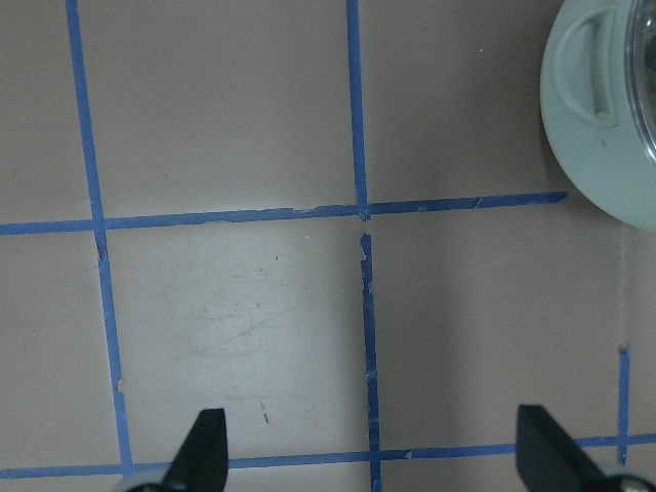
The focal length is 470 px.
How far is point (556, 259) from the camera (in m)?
0.43
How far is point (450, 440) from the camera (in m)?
0.46
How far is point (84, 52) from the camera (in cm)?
40.9
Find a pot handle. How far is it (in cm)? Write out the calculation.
Pixel: (581, 56)
Edge pixels: (551, 68), (609, 67)
Size in the image = √((609 - 551)² + (68 - 67)²) = 58 px
Real size ≈ 3.9 cm
Depth = focal length × real size / size in the image = 470 × 3.9 / 58 = 31.6 cm
